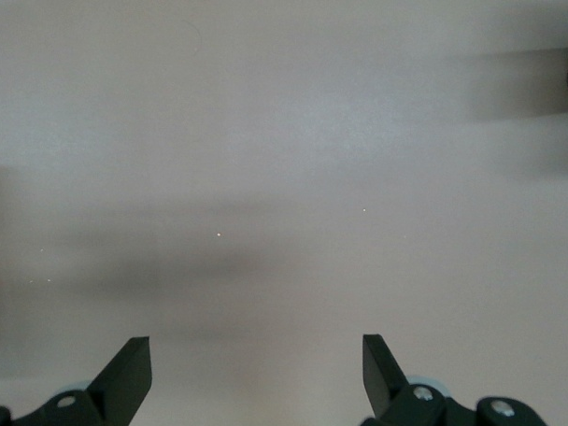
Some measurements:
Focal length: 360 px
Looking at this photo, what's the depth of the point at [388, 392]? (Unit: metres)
Estimated at 0.118 metres.
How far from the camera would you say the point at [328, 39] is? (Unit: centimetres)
55.7 centimetres, roughly.
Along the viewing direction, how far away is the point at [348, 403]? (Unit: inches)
Estimated at 25.5 inches.
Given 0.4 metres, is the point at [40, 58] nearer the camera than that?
no
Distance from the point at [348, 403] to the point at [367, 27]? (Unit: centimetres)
It's about 63.5 centimetres.
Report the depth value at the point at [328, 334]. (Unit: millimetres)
Looks like 630 millimetres.
